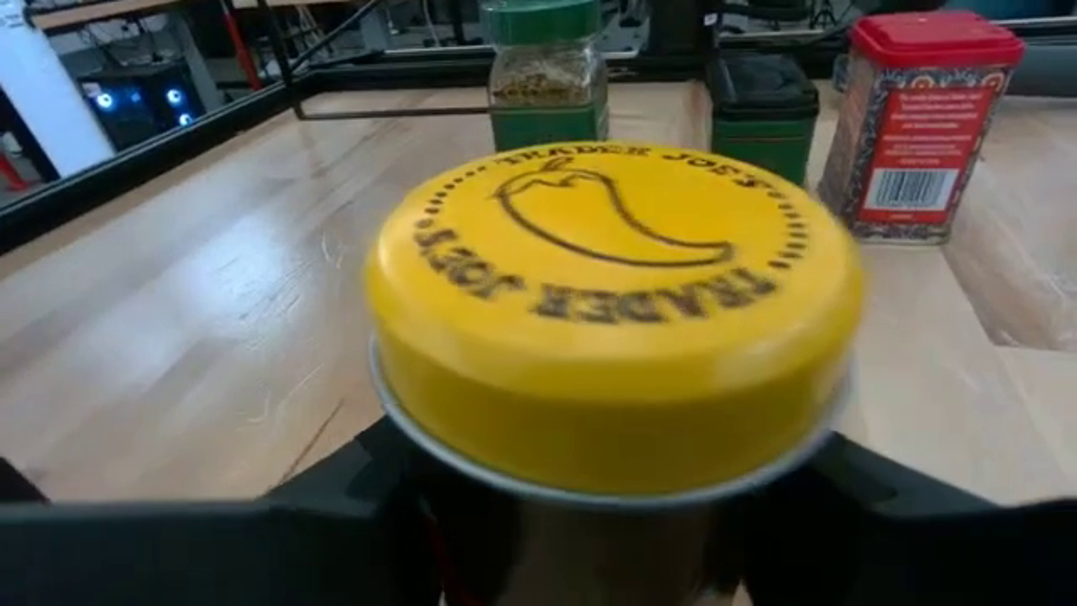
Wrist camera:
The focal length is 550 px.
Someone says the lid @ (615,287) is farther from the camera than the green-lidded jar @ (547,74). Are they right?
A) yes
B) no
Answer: B
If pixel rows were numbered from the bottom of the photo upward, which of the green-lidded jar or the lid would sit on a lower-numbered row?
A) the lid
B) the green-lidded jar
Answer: A
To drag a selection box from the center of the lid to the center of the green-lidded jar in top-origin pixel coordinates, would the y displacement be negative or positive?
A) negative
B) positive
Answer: A
